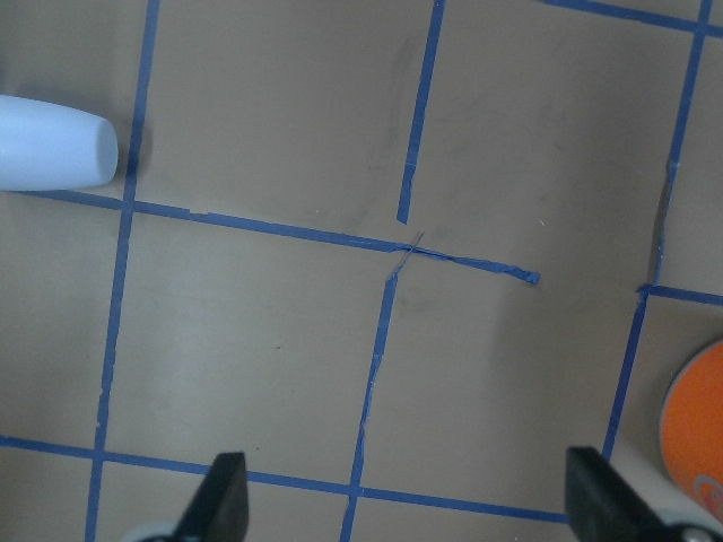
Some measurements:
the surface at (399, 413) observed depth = 0.50 meters.
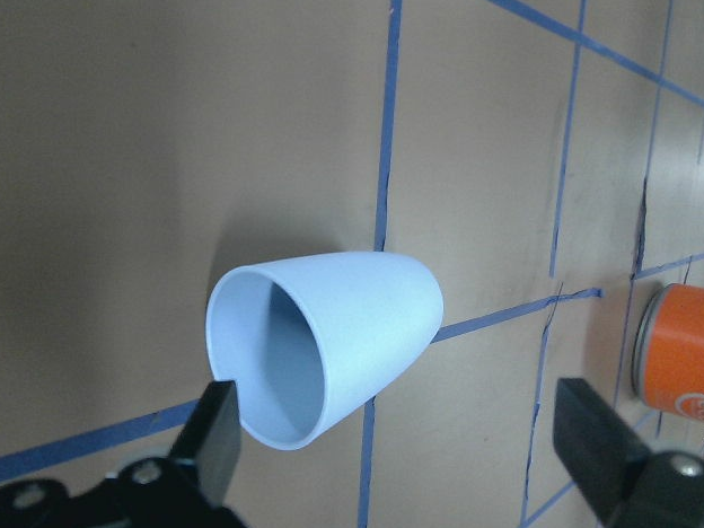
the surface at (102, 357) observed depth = 0.22 meters.
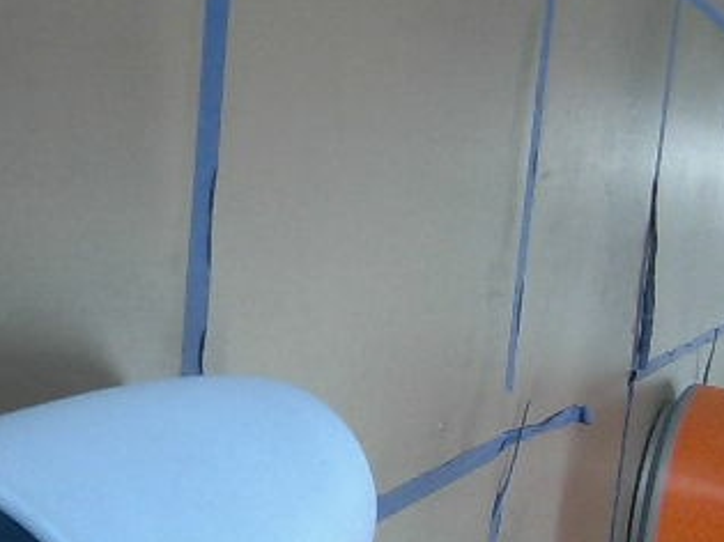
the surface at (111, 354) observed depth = 0.24 meters.
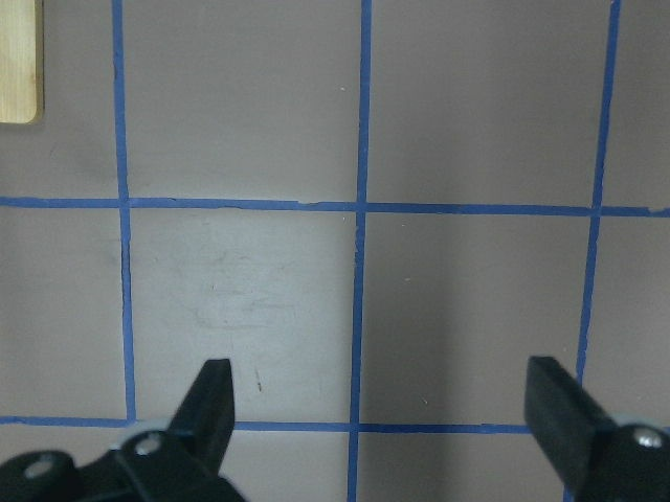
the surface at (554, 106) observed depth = 0.49 meters.
